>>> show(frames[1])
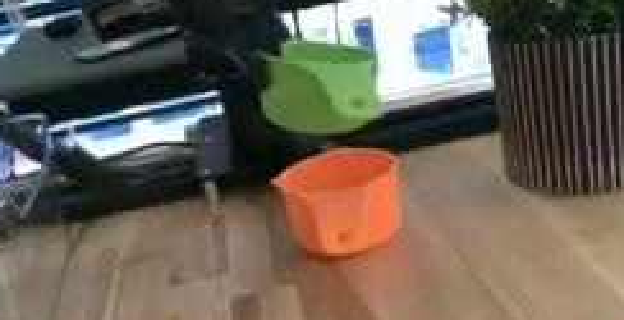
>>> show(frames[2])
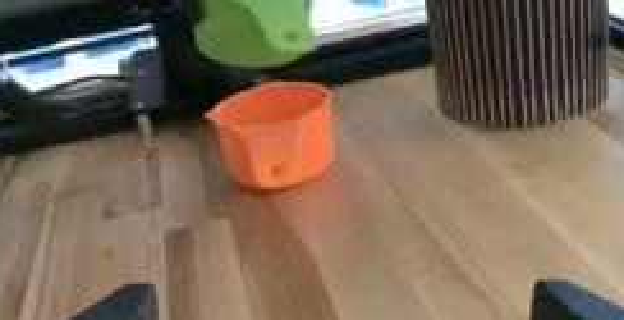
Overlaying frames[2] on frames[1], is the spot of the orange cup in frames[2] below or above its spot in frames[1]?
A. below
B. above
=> B
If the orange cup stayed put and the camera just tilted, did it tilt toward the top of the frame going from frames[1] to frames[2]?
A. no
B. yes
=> A
